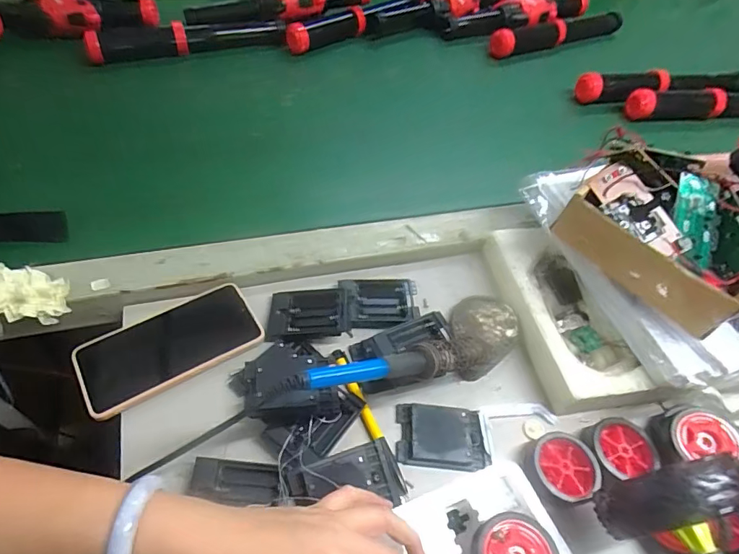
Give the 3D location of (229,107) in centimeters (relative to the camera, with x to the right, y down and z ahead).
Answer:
(-19.7, -23.7, 63.1)

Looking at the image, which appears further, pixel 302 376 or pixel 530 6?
pixel 530 6

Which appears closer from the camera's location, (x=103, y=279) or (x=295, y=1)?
(x=103, y=279)

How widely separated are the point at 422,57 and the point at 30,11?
629 mm

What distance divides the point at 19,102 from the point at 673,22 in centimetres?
149.1

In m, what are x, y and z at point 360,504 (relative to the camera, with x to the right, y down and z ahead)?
(-0.007, 0.155, 0.314)

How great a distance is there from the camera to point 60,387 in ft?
2.07

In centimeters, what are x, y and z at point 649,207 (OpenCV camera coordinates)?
(24.2, -6.0, 42.2)

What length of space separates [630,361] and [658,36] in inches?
47.28

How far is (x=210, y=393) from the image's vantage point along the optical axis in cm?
41.4

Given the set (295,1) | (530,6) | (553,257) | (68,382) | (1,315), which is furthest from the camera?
(530,6)

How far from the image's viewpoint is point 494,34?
81.5cm

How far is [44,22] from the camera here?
0.69 metres

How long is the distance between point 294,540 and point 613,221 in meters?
0.37

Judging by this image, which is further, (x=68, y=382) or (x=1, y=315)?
(x=68, y=382)

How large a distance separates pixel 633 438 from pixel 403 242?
0.28 m

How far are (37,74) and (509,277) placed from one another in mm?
760

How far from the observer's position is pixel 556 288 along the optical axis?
0.52 metres

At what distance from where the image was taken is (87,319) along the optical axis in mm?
453

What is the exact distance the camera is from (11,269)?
422mm

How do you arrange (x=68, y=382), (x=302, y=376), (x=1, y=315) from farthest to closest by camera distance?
(x=68, y=382) → (x=1, y=315) → (x=302, y=376)

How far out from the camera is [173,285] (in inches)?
17.89

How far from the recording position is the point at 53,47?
0.71 metres
